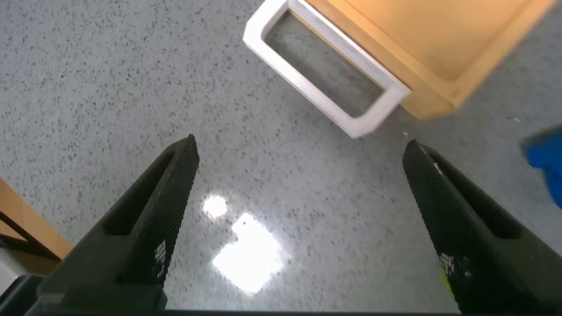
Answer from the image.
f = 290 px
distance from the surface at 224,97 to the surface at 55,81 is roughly 19.9cm
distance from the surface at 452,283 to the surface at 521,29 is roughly 20.6cm
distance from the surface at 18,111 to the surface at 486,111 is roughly 50.2cm
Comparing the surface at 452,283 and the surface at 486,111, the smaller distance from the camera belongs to the surface at 452,283.
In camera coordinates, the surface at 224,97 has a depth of 29.9cm.
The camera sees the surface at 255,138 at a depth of 29.6cm.
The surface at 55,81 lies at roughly 32.0cm from the camera.
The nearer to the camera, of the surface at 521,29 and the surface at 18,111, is the surface at 521,29.
